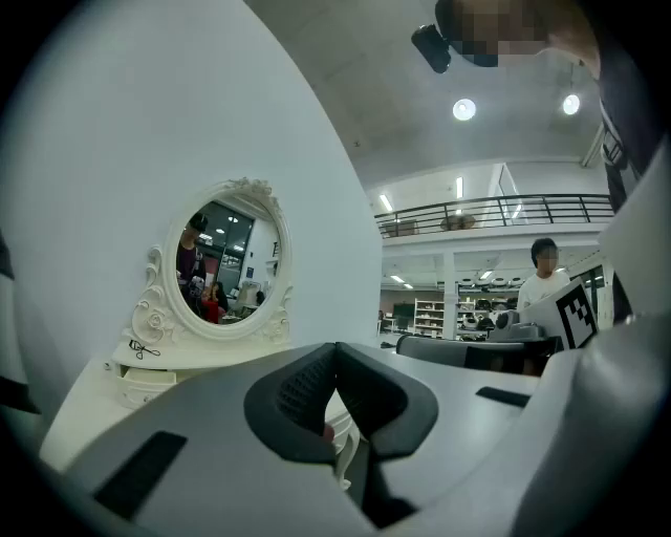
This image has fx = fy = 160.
Operator: Distance of the point at [329, 252] from the lens? Use cm. Return JSON.
Robot: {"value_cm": 111.1}
Operator: what is distance between the point at [329, 252] and the point at [330, 180]
Use cm. Return JSON.
Robot: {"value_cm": 58.4}
Operator: Camera distance of the point at [448, 158]? Use cm. Return JSON.
Robot: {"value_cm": 359.0}
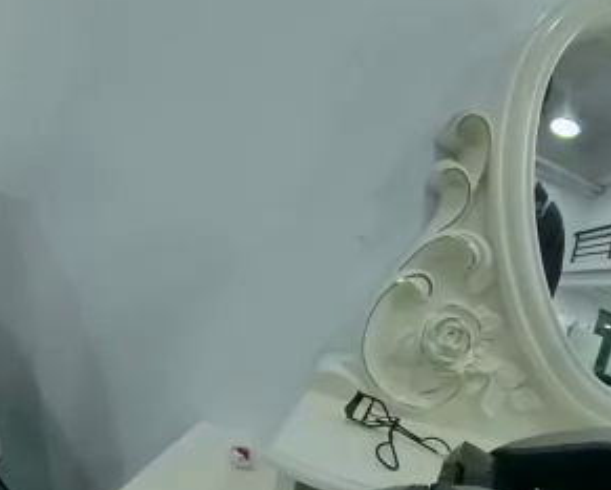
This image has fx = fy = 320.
Operator: Distance of the point at [441, 198] from the lens? Use cm. Return JSON.
Robot: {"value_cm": 31.6}
Operator: what is distance between the point at [202, 486] and the point at [435, 318]
Use cm. Return JSON.
Robot: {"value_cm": 27.2}
Operator: Camera distance of the point at [435, 318]? Use cm. Return JSON.
Robot: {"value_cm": 27.5}
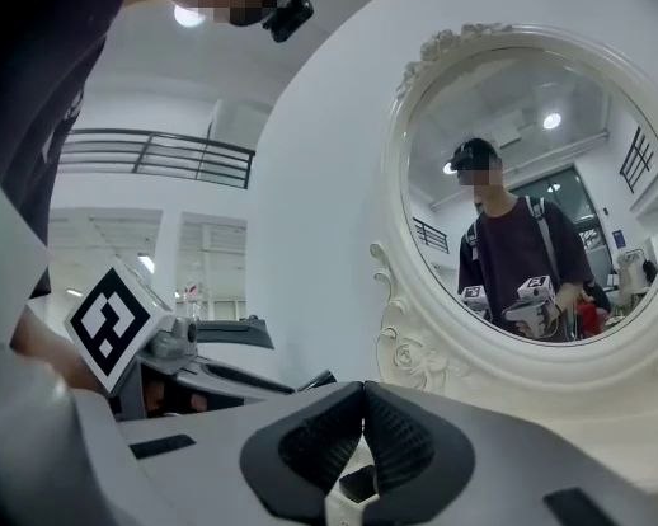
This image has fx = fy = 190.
Operator: Distance of the point at [211, 249] from the lens? Use cm. Return JSON.
Robot: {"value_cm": 278.8}
Operator: what is distance between the point at [211, 249] and the point at [482, 341]
Use cm. Return JSON.
Robot: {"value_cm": 327.8}
Operator: Camera distance of the point at [197, 278]? Use cm. Return JSON.
Robot: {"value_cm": 68.0}
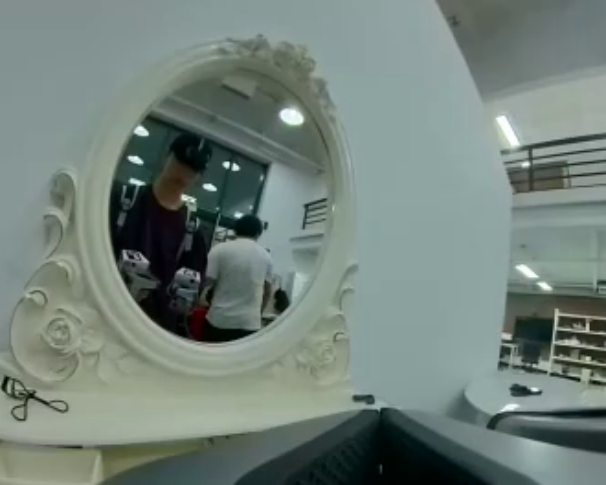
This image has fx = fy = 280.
Operator: Distance of the point at [511, 451] from the lens? Use cm. Return JSON.
Robot: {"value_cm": 4.6}
Operator: what is distance between the point at [169, 419] and the point at [188, 436]
Use cm. Return JSON.
Robot: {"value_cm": 4.6}
Operator: Camera distance of the point at [188, 436]? Use cm. Return JSON.
Robot: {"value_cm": 34.8}
